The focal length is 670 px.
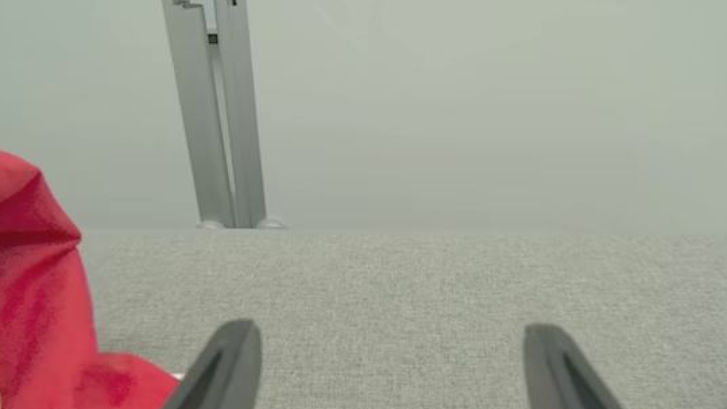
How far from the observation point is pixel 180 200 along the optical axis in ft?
2.490

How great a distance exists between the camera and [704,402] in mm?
278

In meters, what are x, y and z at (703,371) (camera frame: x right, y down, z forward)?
(0.157, 0.077, 0.298)

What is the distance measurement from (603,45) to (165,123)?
45.8cm

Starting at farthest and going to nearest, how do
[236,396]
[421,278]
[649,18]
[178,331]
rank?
[649,18], [421,278], [178,331], [236,396]

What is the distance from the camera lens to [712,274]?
38.6 cm

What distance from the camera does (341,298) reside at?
355mm

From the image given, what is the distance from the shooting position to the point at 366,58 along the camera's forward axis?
2.278 feet

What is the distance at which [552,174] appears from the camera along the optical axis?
0.743 m

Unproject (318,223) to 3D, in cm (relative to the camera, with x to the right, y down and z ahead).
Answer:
(-5.1, 2.3, 77.1)

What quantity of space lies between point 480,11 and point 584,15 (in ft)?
0.336

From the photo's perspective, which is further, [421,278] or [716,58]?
[716,58]

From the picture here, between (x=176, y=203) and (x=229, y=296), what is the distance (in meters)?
0.429

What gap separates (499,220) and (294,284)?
0.442 m

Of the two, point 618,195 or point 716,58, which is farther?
point 618,195

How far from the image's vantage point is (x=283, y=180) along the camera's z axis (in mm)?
749

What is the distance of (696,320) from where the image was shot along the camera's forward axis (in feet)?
1.109

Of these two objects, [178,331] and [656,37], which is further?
[656,37]

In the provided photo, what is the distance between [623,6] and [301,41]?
318 millimetres

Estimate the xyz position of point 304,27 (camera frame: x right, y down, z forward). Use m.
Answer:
(-0.059, -0.173, 0.683)

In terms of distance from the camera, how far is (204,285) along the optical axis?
367mm

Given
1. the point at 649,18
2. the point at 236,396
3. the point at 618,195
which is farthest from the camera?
the point at 618,195

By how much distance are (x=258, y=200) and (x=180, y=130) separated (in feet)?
0.370
